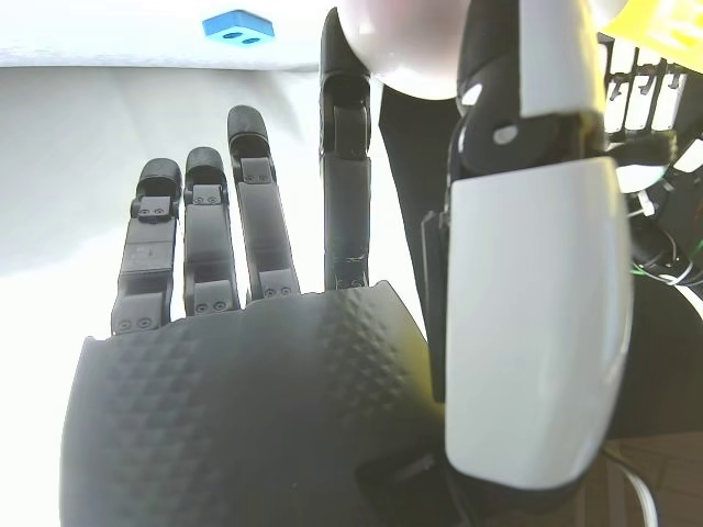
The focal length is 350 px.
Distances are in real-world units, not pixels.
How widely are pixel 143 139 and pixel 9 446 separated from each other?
0.28 metres

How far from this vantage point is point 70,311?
28.0 cm

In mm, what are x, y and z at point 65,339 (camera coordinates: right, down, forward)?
(-239, 47, 279)

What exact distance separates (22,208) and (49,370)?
0.428ft

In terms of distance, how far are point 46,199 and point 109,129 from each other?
0.08 m

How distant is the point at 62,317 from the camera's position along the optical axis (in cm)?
27.7

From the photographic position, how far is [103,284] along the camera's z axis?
296mm

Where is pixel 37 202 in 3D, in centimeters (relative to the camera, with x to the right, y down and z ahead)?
(-24.3, -6.2, 25.6)

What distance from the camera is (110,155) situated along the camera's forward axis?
28.9cm

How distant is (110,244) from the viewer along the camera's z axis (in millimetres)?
295

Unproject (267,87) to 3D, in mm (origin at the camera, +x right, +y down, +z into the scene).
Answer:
(-101, -230, 404)

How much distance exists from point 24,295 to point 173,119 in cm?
19.9

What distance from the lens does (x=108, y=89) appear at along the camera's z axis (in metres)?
0.29

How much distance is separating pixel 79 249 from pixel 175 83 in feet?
0.59

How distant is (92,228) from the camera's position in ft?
0.93

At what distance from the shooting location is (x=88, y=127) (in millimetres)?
277

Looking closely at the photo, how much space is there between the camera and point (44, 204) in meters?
0.26

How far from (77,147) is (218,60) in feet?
0.50
